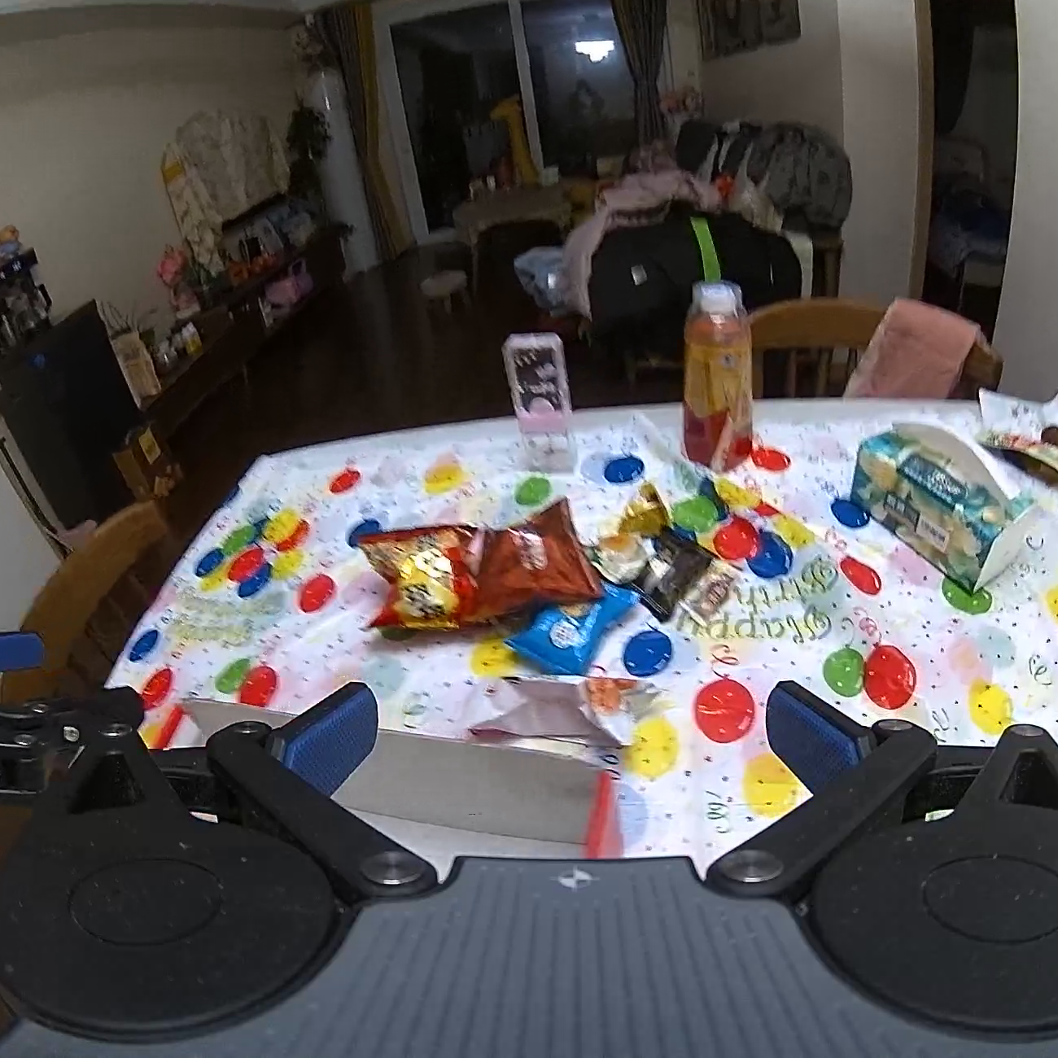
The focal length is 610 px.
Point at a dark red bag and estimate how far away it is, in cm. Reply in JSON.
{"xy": [535, 562], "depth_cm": 44.9}
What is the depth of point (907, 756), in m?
0.07
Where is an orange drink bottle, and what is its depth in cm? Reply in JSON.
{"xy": [716, 375], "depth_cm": 53.9}
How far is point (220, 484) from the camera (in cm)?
212.7
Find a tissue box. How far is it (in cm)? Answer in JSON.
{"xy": [938, 505], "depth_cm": 44.4}
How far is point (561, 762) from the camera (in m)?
0.28
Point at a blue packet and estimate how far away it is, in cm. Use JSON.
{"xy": [572, 631], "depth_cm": 44.6}
